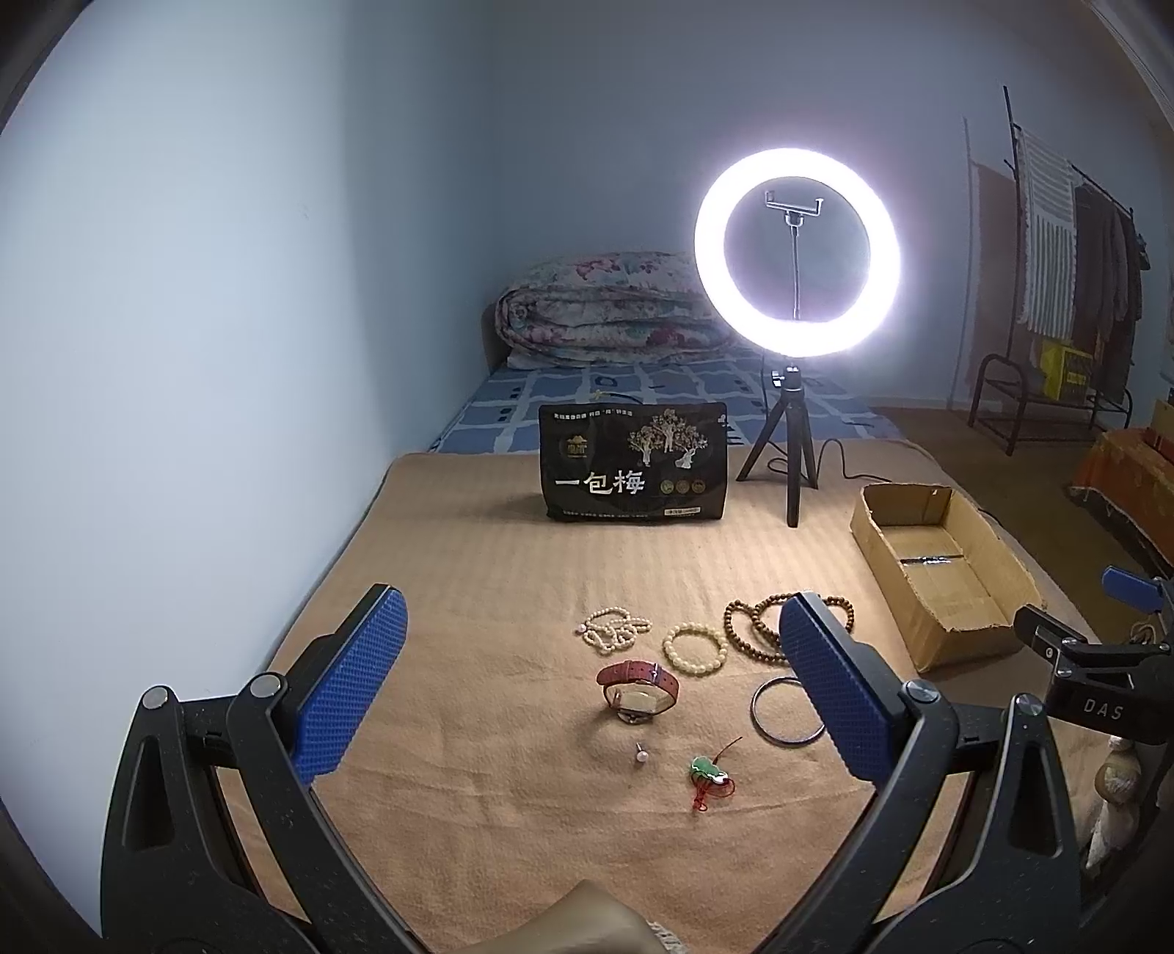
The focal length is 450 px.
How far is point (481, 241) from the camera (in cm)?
119.7
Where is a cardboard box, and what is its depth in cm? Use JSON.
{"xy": [952, 581], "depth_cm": 39.7}
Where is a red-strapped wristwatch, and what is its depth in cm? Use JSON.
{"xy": [650, 697], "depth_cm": 33.7}
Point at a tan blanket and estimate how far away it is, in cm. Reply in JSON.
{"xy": [486, 783], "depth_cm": 27.3}
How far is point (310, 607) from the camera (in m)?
0.43
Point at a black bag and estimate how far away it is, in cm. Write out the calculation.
Pixel: (613, 461)
Edge pixels: (540, 462), (726, 460)
Apparent span = √((726 - 540)² + (462 - 460)²) = 186 px
Physical span ≈ 23.4 cm
Depth = focal length · physical span / apparent span = 450 · 23.4 / 186 = 56.6 cm
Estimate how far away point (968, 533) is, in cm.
42.8
